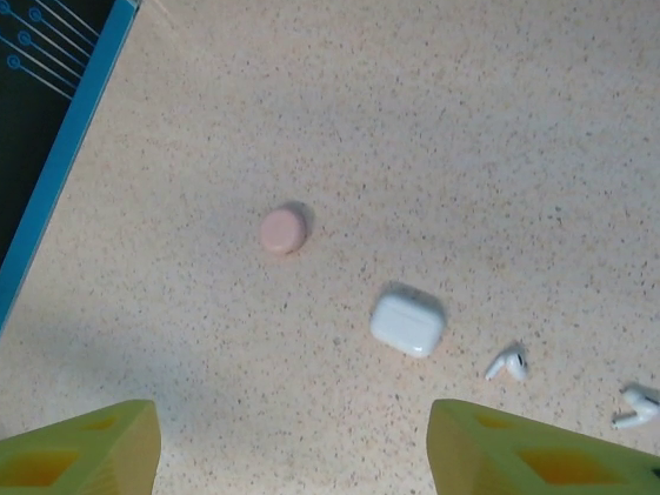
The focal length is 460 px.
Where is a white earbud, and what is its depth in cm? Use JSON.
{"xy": [510, 358], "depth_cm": 35.5}
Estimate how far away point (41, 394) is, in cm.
56.8
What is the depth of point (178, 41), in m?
0.628
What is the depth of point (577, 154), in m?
0.384
